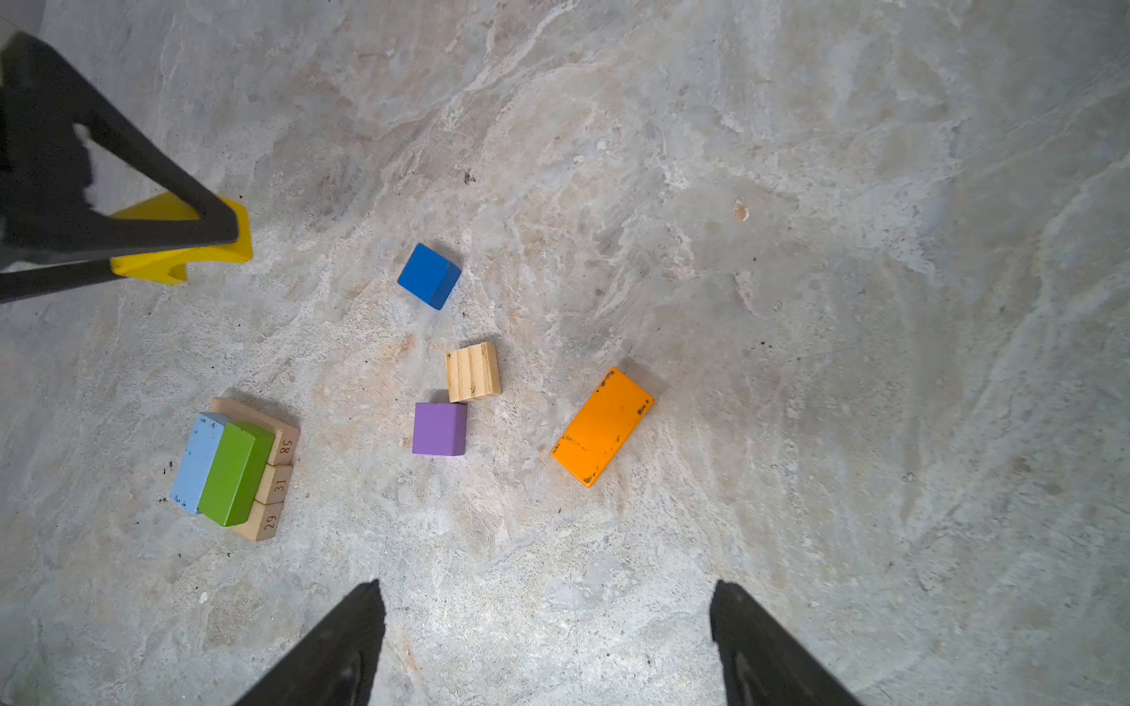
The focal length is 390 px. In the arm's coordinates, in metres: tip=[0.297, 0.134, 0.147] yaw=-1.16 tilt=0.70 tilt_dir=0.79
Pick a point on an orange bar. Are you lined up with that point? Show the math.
Orange bar: pixel (602, 425)
Where the gripper would land, going straight down: (612, 520)
Gap right in the image ≈ -0.002 m
Gap up in the image ≈ 0.049 m
Image right, in the arm's axes = (cos(yaw), sin(yaw)) = (cos(-1.16), sin(-1.16)) = (0.399, -0.917)
Image up, in the arm's axes = (-sin(yaw), cos(yaw)) = (0.917, 0.399)
Move = gap right × image right + gap up × image up = -0.002 × (0.399, -0.917) + 0.049 × (0.917, 0.399) = (0.044, 0.021) m
New position = tip + move = (0.297, 0.134) + (0.044, 0.021) = (0.341, 0.155) m
Distance to move = √(0.044² + 0.021²) = 0.049 m
Lined up (within 0.02 m)? 0.049 ≥ 0.02, so no
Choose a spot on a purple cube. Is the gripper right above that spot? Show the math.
Purple cube: pixel (439, 428)
Where the gripper would land, going straight down: (612, 520)
Gap right in the image ≈ -0.101 m
Gap up in the image ≈ 0.049 m
Image right, in the arm's axes = (cos(yaw), sin(yaw)) = (cos(-1.16), sin(-1.16)) = (0.399, -0.917)
Image up, in the arm's axes = (-sin(yaw), cos(yaw)) = (0.917, 0.399)
Move = gap right × image right + gap up × image up = -0.101 × (0.399, -0.917) + 0.049 × (0.917, 0.399) = (0.005, 0.112) m
New position = tip + move = (0.297, 0.134) + (0.005, 0.112) = (0.302, 0.246) m
Distance to move = √(0.005² + 0.112²) = 0.112 m
Lined up (within 0.02 m)? 0.112 ≥ 0.02, so no
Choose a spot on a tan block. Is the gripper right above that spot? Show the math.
Tan block: pixel (472, 371)
Where the gripper would land, going straight down: (612, 520)
Gap right in the image ≈ -0.079 m
Gap up in the image ≈ 0.081 m
Image right, in the arm's axes = (cos(yaw), sin(yaw)) = (cos(-1.16), sin(-1.16)) = (0.399, -0.917)
Image up, in the arm's axes = (-sin(yaw), cos(yaw)) = (0.917, 0.399)
Move = gap right × image right + gap up × image up = -0.079 × (0.399, -0.917) + 0.081 × (0.917, 0.399) = (0.043, 0.105) m
New position = tip + move = (0.297, 0.134) + (0.043, 0.105) = (0.340, 0.239) m
Distance to move = √(0.043² + 0.105²) = 0.113 m
Lined up (within 0.02 m)? 0.113 ≥ 0.02, so no
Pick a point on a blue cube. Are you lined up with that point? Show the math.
Blue cube: pixel (428, 275)
Where the gripper would land, going straight down: (612, 520)
Gap right in the image ≈ -0.111 m
Gap up in the image ≈ 0.142 m
Image right, in the arm's axes = (cos(yaw), sin(yaw)) = (cos(-1.16), sin(-1.16)) = (0.399, -0.917)
Image up, in the arm's axes = (-sin(yaw), cos(yaw)) = (0.917, 0.399)
Move = gap right × image right + gap up × image up = -0.111 × (0.399, -0.917) + 0.142 × (0.917, 0.399) = (0.086, 0.158) m
New position = tip + move = (0.297, 0.134) + (0.086, 0.158) = (0.383, 0.292) m
Distance to move = √(0.086² + 0.158²) = 0.180 m
Lined up (within 0.02 m)? 0.180 ≥ 0.02, so no
